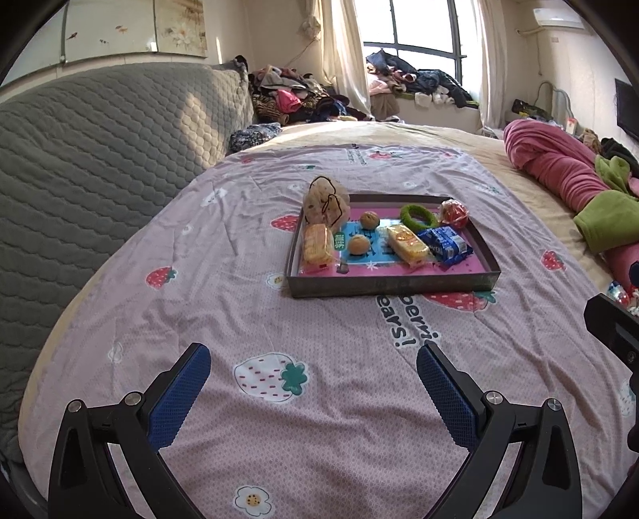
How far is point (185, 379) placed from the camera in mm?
83

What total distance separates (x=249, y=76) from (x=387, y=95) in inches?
55.90

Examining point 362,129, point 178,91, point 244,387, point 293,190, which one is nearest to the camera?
point 244,387

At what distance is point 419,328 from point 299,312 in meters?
0.146

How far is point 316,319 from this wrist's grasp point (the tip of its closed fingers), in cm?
16.3

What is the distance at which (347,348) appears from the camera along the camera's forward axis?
25.5 centimetres

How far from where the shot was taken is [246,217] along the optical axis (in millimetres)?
488

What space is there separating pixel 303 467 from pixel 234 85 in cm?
172.7

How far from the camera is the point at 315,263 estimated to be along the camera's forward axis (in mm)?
336

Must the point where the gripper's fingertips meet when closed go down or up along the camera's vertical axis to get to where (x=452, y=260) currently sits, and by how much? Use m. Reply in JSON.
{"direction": "up", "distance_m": 0.055}

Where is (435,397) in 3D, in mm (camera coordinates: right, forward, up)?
(52, 88, -53)

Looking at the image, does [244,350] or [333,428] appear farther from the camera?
[244,350]

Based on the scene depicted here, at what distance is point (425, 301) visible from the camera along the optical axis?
0.294 meters

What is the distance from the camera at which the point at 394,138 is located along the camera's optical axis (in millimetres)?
977

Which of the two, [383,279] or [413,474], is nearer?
[413,474]

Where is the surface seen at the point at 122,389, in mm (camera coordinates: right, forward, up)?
(-240, 210, -144)

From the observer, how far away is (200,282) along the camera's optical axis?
0.347 metres

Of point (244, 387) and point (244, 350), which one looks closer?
point (244, 387)

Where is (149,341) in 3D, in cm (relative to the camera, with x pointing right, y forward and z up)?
(-22.2, 26.7, -9.0)

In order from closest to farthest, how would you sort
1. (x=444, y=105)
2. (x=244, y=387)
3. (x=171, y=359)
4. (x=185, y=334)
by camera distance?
(x=244, y=387) → (x=171, y=359) → (x=185, y=334) → (x=444, y=105)

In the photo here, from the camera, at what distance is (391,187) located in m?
0.521

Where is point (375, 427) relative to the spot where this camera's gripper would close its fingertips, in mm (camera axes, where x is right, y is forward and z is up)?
(53, 53, -102)

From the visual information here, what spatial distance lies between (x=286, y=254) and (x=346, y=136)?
918mm

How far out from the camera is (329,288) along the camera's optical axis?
1.026 ft

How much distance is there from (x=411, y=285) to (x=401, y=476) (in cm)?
22.4

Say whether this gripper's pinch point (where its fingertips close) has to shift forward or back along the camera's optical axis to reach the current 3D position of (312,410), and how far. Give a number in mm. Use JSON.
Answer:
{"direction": "forward", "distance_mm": 74}

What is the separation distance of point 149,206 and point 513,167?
52.97 inches
